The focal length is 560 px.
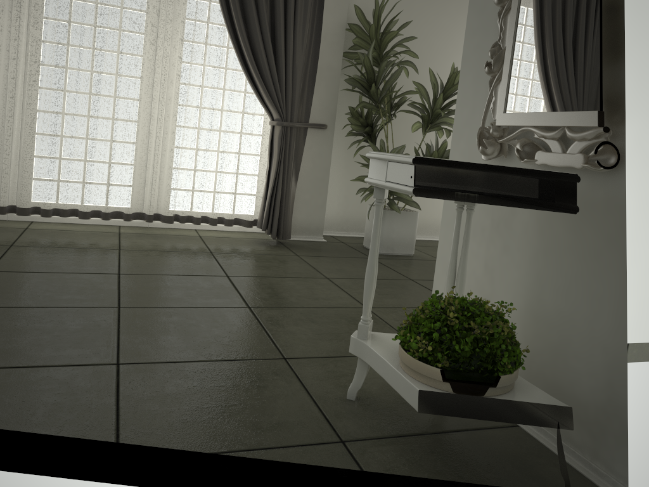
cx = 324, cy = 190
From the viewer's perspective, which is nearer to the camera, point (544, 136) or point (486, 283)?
point (544, 136)

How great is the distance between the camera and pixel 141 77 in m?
4.01

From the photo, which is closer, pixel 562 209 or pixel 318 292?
pixel 562 209

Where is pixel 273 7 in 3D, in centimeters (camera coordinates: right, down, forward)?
(-39, -139, 424)

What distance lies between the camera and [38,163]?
3.93 m

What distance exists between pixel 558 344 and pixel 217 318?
1.42m

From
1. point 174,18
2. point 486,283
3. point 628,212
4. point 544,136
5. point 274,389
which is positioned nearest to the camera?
point 544,136

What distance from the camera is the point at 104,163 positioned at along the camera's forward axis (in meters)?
4.06

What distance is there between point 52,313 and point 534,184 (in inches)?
76.1

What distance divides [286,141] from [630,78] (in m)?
2.39

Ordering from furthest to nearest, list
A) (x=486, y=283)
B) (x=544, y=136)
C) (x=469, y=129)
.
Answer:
(x=469, y=129)
(x=486, y=283)
(x=544, y=136)

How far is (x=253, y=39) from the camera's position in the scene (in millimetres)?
4080

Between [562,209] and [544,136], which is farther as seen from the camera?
[544,136]

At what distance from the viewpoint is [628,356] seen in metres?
2.77

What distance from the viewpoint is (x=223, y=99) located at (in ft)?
14.1

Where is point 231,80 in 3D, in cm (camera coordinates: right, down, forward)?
(-71, -83, 423)

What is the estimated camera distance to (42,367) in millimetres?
1802

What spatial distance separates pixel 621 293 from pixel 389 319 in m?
1.37

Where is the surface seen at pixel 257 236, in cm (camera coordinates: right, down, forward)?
(-55, 38, 458)

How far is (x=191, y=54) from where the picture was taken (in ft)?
13.5

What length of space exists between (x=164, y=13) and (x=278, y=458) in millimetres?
3472

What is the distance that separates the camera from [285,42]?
4209 millimetres

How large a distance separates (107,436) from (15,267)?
5.98ft
